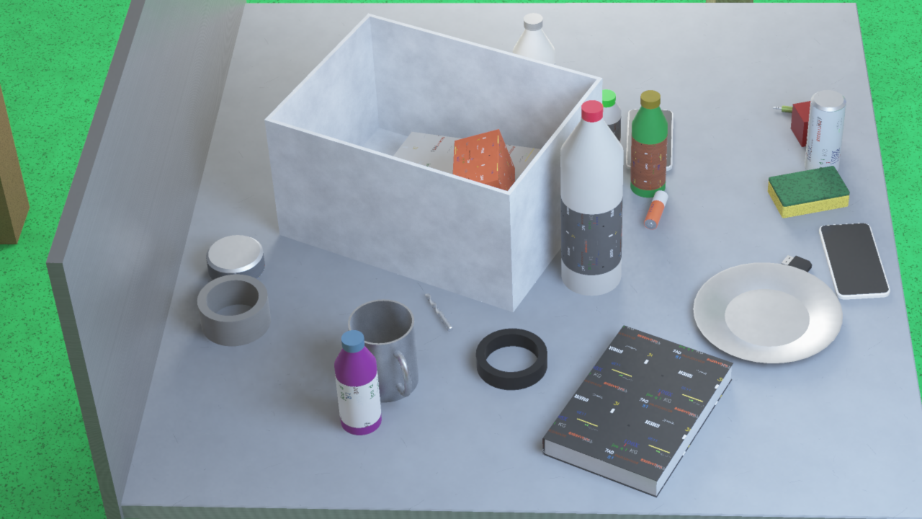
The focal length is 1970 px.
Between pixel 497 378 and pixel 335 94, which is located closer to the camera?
pixel 497 378

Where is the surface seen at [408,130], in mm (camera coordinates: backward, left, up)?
(-3168, 85, 208)

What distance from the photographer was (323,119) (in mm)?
3014

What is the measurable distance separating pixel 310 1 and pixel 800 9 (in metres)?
1.641

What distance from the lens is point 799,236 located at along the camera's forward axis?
2.960 metres

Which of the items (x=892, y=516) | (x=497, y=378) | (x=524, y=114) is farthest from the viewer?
(x=524, y=114)

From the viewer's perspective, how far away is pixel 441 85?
307.0 centimetres

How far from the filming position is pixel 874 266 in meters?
2.890

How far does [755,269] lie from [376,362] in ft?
2.006

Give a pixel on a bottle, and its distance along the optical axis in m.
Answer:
(357, 386), 2.624 m

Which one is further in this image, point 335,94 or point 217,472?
point 335,94

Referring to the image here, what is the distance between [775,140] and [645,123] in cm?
28.7

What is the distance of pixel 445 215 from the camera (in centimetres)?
280.2

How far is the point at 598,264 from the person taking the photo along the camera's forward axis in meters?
2.839

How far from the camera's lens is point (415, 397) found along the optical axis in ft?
8.979

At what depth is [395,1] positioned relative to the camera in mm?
4720

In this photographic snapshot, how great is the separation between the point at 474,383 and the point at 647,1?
2121mm

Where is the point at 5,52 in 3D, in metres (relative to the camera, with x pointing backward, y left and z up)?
(-4.622, 1.067, 0.484)
